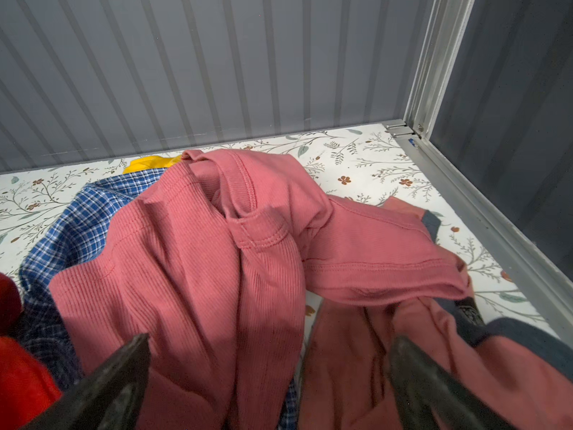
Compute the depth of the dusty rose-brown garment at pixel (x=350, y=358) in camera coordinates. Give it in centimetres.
17.4
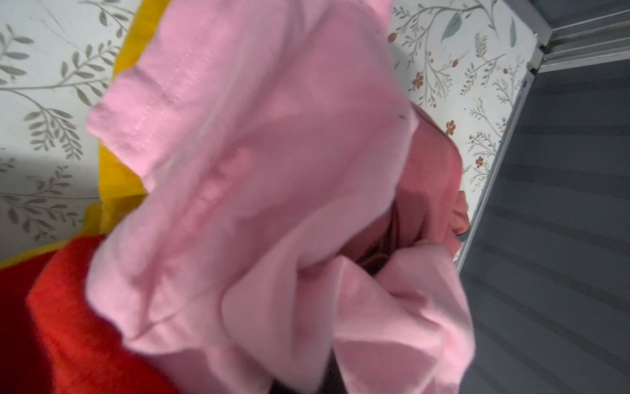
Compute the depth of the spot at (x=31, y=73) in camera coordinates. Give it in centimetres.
12.9
